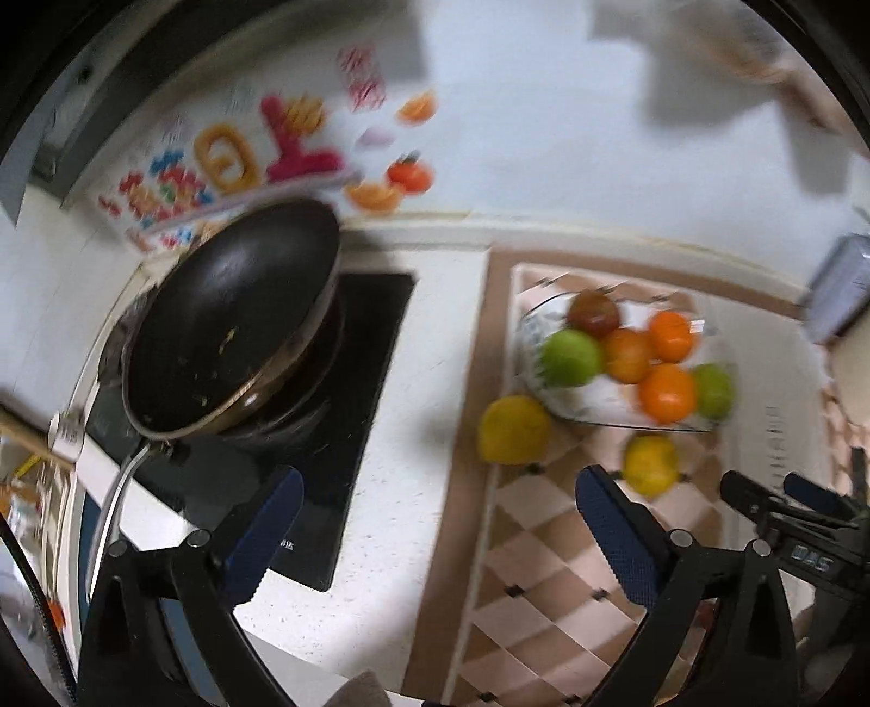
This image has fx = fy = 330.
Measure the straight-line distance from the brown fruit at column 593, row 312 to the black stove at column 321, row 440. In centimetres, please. Best guess: 31.3 cm.
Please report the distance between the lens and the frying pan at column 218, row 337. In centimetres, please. Roughly 36.1 cm.
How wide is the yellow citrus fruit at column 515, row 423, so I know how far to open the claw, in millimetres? roughly 63 mm
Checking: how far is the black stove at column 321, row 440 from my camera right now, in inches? About 13.4 in.
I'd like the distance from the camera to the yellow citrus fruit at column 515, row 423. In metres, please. Roughly 0.267 m.
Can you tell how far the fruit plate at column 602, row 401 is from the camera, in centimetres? I'd say 31.4 cm.
